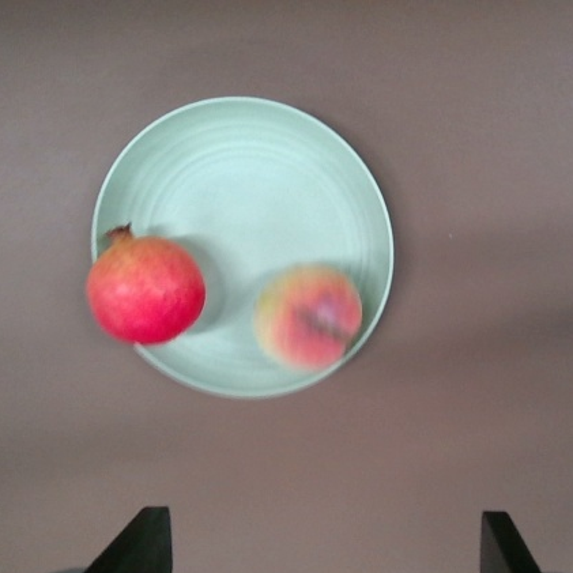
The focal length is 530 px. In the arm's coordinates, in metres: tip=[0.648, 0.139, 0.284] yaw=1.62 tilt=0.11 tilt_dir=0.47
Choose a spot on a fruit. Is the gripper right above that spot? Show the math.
Fruit: pixel (146, 285)
Going straight down, the gripper lands at: (333, 342)
Error right in the picture ≈ -0.127 m
Error up in the picture ≈ 0.048 m
Picture right, in the arm's axes = (cos(yaw), sin(yaw)) = (cos(1.62), sin(1.62)) = (-0.049, 0.999)
Picture up, in the arm's axes = (-sin(yaw), cos(yaw)) = (-0.999, -0.049)
Move = error right × picture right + error up × picture up = -0.127 × (-0.049, 0.999) + 0.048 × (-0.999, -0.049) = (-0.042, -0.129) m
New position = tip + move = (0.648, 0.139) + (-0.042, -0.129) = (0.606, 0.010) m
Length of the move = √((-0.042)² + (-0.129)²) = 0.136 m
Lined up (within 0.02 m)? 0.136 ≥ 0.02, so no
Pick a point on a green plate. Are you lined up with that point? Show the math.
Green plate: pixel (245, 180)
Going straight down, the gripper lands at: (333, 342)
Error right in the picture ≈ -0.065 m
Error up in the picture ≈ 0.120 m
Picture right, in the arm's axes = (cos(yaw), sin(yaw)) = (cos(1.62), sin(1.62)) = (-0.049, 0.999)
Picture up, in the arm's axes = (-sin(yaw), cos(yaw)) = (-0.999, -0.049)
Move = error right × picture right + error up × picture up = -0.065 × (-0.049, 0.999) + 0.120 × (-0.999, -0.049) = (-0.117, -0.071) m
New position = tip + move = (0.648, 0.139) + (-0.117, -0.071) = (0.531, 0.068) m
Length of the move = √((-0.117)² + (-0.071)²) = 0.137 m
Lined up (within 0.02 m)? 0.137 ≥ 0.02, so no
